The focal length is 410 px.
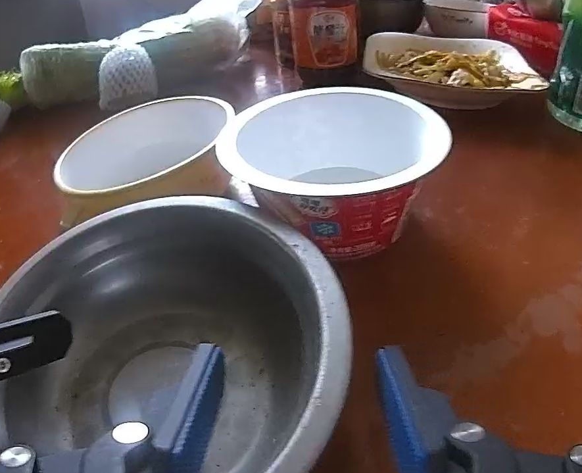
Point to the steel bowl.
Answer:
(180, 326)

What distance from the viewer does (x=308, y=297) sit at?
131mm

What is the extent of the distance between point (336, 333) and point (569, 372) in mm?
106

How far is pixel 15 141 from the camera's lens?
1.289 feet

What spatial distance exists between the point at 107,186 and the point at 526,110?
345mm

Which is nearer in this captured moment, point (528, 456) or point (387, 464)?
point (528, 456)

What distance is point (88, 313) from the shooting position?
164 millimetres

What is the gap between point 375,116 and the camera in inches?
8.51

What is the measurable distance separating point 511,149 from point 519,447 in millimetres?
216

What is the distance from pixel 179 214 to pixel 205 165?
0.131ft

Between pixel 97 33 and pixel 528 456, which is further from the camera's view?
pixel 97 33

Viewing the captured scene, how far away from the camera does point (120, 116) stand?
0.839 feet

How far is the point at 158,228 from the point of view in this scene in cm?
16.8

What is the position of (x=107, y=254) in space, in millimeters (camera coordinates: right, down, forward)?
(-81, 8, 167)

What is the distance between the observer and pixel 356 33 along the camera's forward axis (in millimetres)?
346

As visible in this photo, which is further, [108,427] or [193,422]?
[108,427]

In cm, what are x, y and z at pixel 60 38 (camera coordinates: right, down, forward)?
(-76.6, -65.8, 107.0)

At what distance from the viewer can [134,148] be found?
259 millimetres
